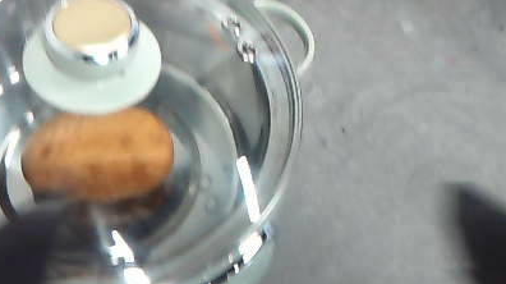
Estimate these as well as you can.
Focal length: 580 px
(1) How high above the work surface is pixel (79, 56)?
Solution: It's 19.2 centimeters up.
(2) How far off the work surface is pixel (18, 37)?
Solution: It's 9.8 centimeters up.
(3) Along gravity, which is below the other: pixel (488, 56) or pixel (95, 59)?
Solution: Pixel (488, 56) is lower.
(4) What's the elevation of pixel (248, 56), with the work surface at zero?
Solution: Its height is 12.9 centimeters.
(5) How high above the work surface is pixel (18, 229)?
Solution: It's 32.6 centimeters up.
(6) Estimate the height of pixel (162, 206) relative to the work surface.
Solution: Its height is 2.7 centimeters.
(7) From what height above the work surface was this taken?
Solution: The camera is at 42.4 centimeters.
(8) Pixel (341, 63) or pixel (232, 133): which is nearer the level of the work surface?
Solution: It's pixel (341, 63).
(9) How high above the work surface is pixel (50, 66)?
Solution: Its height is 17.4 centimeters.
